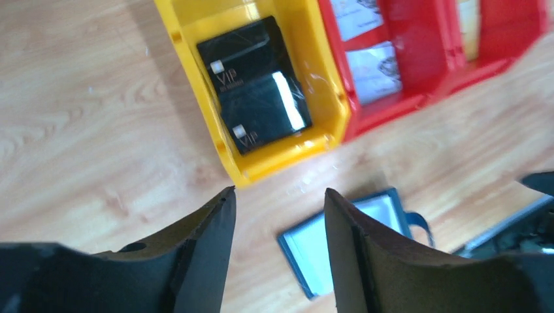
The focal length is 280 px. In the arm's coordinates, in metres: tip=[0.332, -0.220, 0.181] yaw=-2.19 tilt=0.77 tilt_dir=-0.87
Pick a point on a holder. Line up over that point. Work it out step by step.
Holder: pixel (311, 257)
Where the gripper would land: (245, 153)
Error right in the image ~ 0.083 m
Error up in the image ~ -0.136 m
Image right, in the arm's axes = (cos(yaw), sin(yaw)) = (cos(-2.19), sin(-2.19)) = (-0.580, -0.814)
Image up, in the arm's axes = (-sin(yaw), cos(yaw)) = (0.814, -0.580)
Move = error right * image right + error up * image up = 0.083 * (-0.580, -0.814) + (-0.136) * (0.814, -0.580) = (-0.159, 0.011) m
New position = tip + move = (0.332, -0.220) + (-0.159, 0.011) = (0.173, -0.209) m
Distance to move = sqrt((-0.159)**2 + 0.011**2) = 0.159 m
Lined up to begin with (within 0.02 m)? 0.159 >= 0.02, so no
